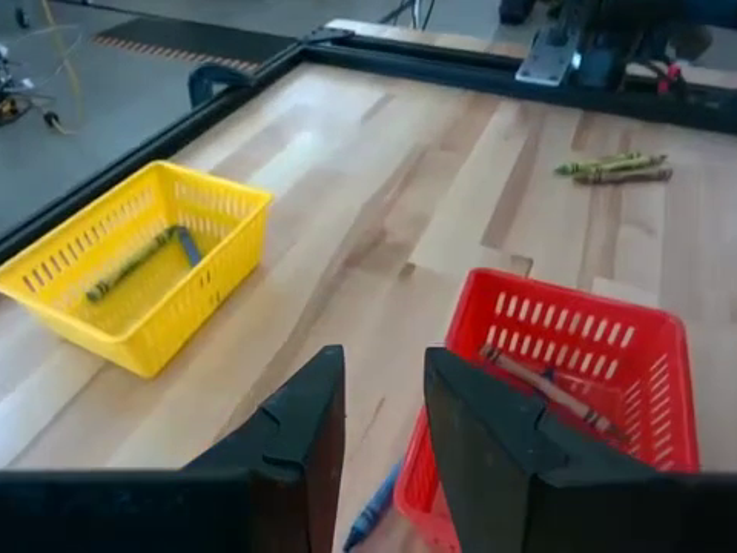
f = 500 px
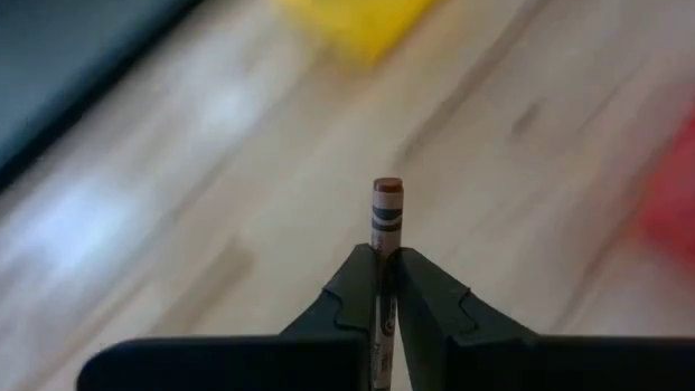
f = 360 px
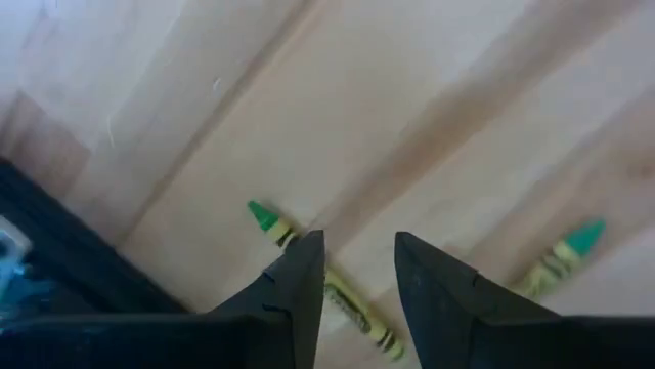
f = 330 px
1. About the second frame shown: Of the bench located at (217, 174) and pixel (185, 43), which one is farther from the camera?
Pixel (185, 43).
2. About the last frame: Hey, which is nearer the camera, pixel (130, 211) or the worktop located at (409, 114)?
The worktop located at (409, 114).
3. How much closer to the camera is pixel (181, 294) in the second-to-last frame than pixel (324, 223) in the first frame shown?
19.6cm.
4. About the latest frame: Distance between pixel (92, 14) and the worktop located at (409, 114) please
12.6cm.
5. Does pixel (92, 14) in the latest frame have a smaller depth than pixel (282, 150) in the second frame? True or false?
True.
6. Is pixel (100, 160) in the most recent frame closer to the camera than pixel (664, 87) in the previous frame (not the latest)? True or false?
True.
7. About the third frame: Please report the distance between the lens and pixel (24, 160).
15.3cm.
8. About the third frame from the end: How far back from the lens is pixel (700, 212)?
42.9cm.
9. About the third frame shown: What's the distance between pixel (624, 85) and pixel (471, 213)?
6.2cm.
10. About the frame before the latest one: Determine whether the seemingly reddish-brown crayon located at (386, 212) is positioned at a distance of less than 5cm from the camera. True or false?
False.
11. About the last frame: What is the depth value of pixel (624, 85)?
10.5cm.
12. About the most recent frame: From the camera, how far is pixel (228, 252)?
15.1cm.
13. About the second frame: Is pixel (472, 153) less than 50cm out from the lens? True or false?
True.
